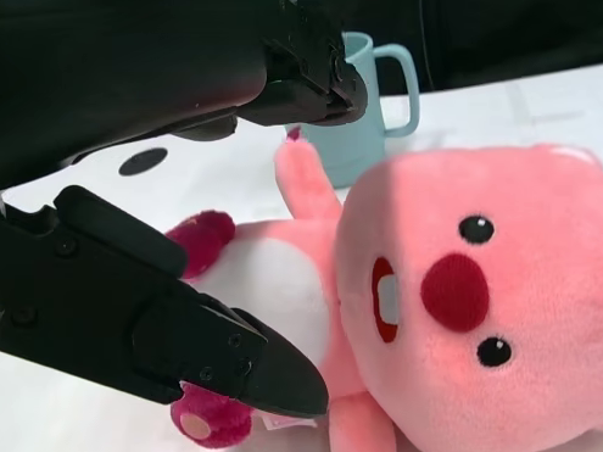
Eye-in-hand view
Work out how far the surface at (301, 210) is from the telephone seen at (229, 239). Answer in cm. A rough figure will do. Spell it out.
Can't see any telephone
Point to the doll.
(475, 330)
